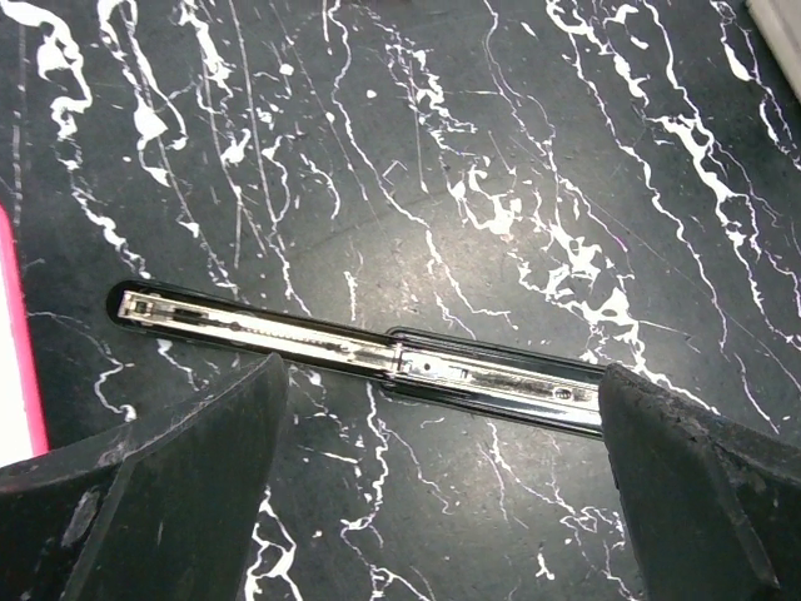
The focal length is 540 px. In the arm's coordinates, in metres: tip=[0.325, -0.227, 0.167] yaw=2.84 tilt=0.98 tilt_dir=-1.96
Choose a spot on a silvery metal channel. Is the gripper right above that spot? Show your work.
Silvery metal channel: pixel (364, 357)
Spot straight below the gripper: (411, 364)
Gap right in the picture ≈ -0.023 m
Gap up in the picture ≈ 0.003 m
Picture right, in the arm's axes = (cos(yaw), sin(yaw)) = (cos(2.84), sin(2.84)) = (-0.955, 0.297)
Picture up, in the arm's axes = (-sin(yaw), cos(yaw)) = (-0.297, -0.955)
Move = gap right × picture right + gap up × picture up = -0.023 × (-0.955, 0.297) + 0.003 × (-0.297, -0.955) = (0.021, -0.010) m
Target = tip + move = (0.325, -0.227) + (0.021, -0.010) = (0.346, -0.237) m
Length of the move = √(0.021² + (-0.010)²) = 0.023 m
Lined up (within 0.02 m)? 0.023 ≥ 0.02, so no
